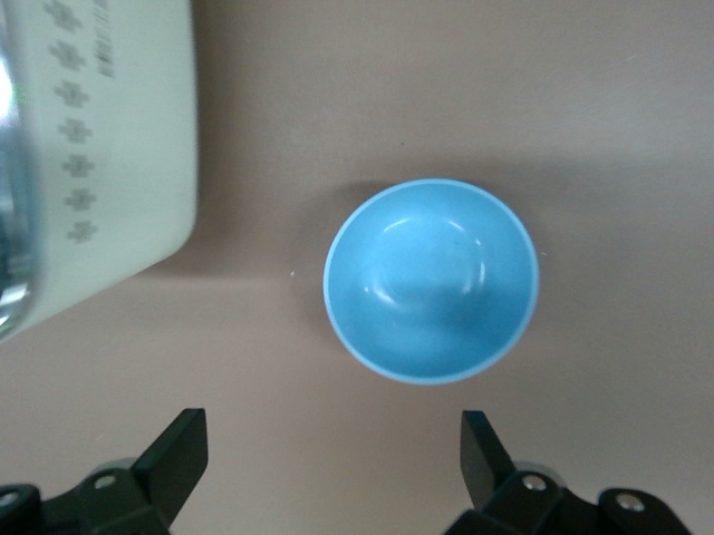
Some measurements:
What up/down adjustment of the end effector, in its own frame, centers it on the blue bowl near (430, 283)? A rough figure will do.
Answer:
Shift 4 centimetres up.
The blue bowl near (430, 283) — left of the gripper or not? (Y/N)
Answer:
N
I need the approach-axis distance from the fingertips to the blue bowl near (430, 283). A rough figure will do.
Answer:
Close to 16 centimetres.
